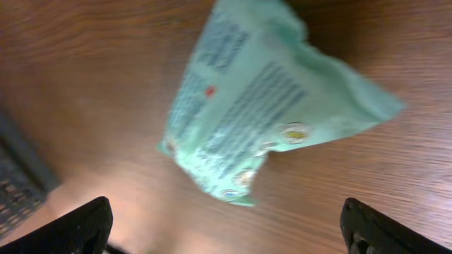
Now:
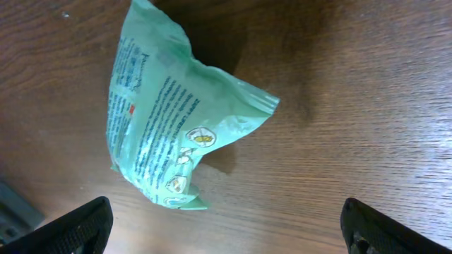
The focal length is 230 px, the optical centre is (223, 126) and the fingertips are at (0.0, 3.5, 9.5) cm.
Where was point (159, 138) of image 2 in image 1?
[243, 126]
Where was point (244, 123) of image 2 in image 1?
[346, 126]
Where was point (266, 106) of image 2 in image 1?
[380, 110]
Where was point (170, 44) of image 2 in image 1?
[278, 25]
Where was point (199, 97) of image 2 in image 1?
[305, 88]
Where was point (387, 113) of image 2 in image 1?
out of view
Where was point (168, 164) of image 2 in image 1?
[244, 156]
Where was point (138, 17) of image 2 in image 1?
out of view
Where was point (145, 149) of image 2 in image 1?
[220, 135]
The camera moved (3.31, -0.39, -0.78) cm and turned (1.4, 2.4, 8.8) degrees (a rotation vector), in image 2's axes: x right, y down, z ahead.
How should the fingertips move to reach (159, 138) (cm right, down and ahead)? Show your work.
Match in image 1: (243, 126)
Lens distortion: small
With the camera's turn undone = (243, 126) rotated by (-1.4, -2.4, -8.8) degrees = (234, 129)
Parallax in x = 234 - 159 = 75 px
Pixels from centre = 234 - 223 = 11 px
Depth = (focal length * move right - pixels from centre * move ahead) / parallax = (230 * 3.31 - 11 * (-0.78)) / 75 = (761.3 - (-8.58)) / 75 = 769.88 / 75 = 10.3 cm
Right of the camera = (x - centre x) * depth / focal length = (159 - 223) * 10.3 / 230 = -2.9 cm
Down from the camera = (y - centre y) * depth / focal length = (138 - 126) * 10.3 / 230 = 0.5 cm
Offset = (right, down, depth) - fingertips = (-2.9, 0.5, 10.3) - (0.0, 3.5, 9.5) = (-2.9, -3.0, 0.8) cm
Between the fingers? no
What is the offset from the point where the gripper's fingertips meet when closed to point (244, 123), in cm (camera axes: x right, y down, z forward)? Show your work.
Match in image 1: (346, 126)
Lens distortion: small
With the camera's turn undone = (346, 126) rotated by (-1.4, -2.4, -8.8) degrees = (333, 114)
Parallax in x = 333 - 244 = 89 px
Pixels from centre = 333 - 223 = 110 px
Depth = (focal length * move right - pixels from centre * move ahead) / parallax = (230 * 3.31 - 110 * (-0.78)) / 89 = (761.3 - (-85.8)) / 89 = 847.1 / 89 = 9.5 cm
Right of the camera = (x - centre x) * depth / focal length = (244 - 223) * 9.5 / 230 = 0.9 cm
Down from the camera = (y - centre y) * depth / focal length = (123 - 126) * 9.5 / 230 = -0.1 cm
Offset = (right, down, depth) - fingertips = (0.9, -0.1, 9.5) - (0.0, 3.5, 9.5) = (0.9, -3.6, 0.0) cm
Between the fingers? no
